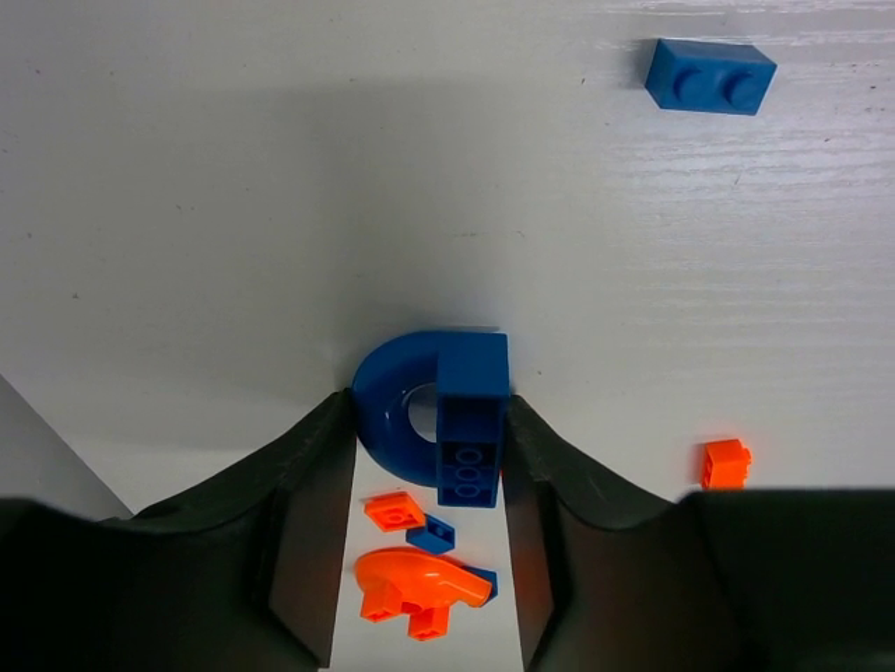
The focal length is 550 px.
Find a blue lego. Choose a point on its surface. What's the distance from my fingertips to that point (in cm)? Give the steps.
Where the fingertips would meet: pixel (427, 405), depth ≈ 14.9 cm
Blue lego: pixel (694, 76), depth ≈ 8.3 cm
Ahead = object depth − fingertip depth = 8.3 − 14.9 = -6.6 cm
Right of the fingertips ≈ 4.4 cm
Down from the fingertips ≈ -5.8 cm
Straight-line distance = √(ahead² + right² + down²) = √((-6.6)² + 4.4² + (-5.8)²) = 9.8 cm
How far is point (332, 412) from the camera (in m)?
0.124
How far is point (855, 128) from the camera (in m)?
0.097
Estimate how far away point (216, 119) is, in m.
0.097
